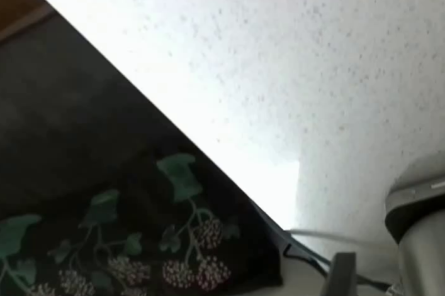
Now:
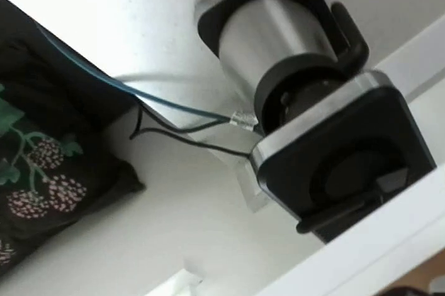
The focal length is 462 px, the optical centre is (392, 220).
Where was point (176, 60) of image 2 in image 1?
[353, 226]
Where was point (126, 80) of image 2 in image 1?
[295, 233]
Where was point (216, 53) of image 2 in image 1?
[398, 240]
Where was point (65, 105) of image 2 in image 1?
hidden
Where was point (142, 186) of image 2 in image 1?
[280, 282]
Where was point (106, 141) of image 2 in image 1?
hidden
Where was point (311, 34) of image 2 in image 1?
out of view
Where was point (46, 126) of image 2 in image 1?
[218, 204]
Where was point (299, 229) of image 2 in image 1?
out of view
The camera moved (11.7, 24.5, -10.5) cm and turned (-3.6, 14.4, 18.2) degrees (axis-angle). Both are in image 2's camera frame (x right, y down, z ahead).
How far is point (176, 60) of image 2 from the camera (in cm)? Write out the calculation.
In image 1: (353, 226)
Lens distortion: small
Corrected for the turn = (353, 226) rotated by (3.6, -14.4, -18.2) degrees = (232, 228)
Disparity in y = 228 - 60 = 168 px
Pixels from centre = 228 - 220 = 8 px
Depth = (focal length * move down - pixels from centre * move ahead) / disparity = (462 * 24.5 - 8 * (-10.5)) / 168 = (11319 - (-84)) / 168 = 11403 / 168 = 67.9 cm
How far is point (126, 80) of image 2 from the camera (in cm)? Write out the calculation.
In image 1: (295, 233)
Lens distortion: small
Corrected for the turn = (295, 233) rotated by (3.6, -14.4, -18.2) degrees = (172, 256)
Disparity in y = 256 - 80 = 176 px
Pixels from centre = 256 - 220 = 36 px
Depth = (focal length * move down - pixels from centre * move ahead) / disparity = (462 * 24.5 - 36 * (-10.5)) / 176 = (11319 - (-378)) / 176 = 11697 / 176 = 66.5 cm
